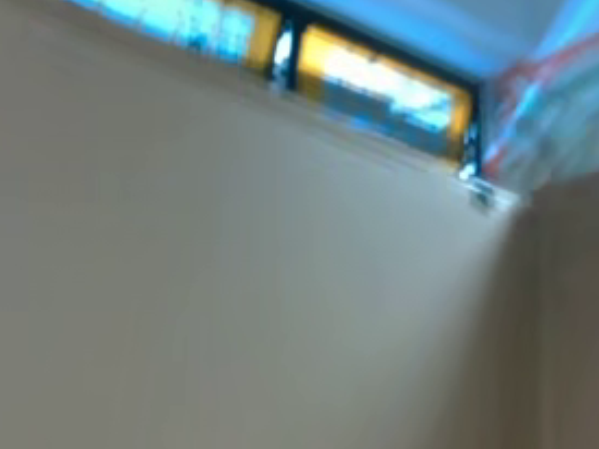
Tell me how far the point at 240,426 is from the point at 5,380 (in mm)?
260

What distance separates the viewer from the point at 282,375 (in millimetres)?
823

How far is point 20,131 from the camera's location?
695 mm

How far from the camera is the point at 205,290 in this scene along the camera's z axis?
78.3 centimetres

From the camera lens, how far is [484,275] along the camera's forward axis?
42.57 inches

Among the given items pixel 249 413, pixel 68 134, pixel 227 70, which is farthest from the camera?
pixel 227 70

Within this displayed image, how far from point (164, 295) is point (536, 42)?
2.547m

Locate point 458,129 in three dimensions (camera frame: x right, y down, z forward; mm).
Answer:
(694, -407, 3121)

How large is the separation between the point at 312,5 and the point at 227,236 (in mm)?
2137

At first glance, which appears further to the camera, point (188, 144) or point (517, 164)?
point (517, 164)

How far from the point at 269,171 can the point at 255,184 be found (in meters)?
0.027

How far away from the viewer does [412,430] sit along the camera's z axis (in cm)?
93.4

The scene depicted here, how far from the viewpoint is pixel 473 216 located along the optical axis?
3.581 ft

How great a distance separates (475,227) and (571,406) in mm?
308

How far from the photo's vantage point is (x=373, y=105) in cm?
288.1

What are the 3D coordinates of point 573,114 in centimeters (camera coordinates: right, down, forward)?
(104.1, -41.3, 270.5)

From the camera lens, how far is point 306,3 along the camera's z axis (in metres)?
2.760

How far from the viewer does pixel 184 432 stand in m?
0.735

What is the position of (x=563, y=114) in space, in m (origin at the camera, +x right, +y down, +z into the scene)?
(1.011, -0.418, 2.737)

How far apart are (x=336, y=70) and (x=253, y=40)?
1.159ft

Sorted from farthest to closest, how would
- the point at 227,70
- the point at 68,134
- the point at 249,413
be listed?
1. the point at 227,70
2. the point at 249,413
3. the point at 68,134

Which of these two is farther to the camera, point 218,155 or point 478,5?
point 478,5

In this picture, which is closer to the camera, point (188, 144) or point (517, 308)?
point (188, 144)
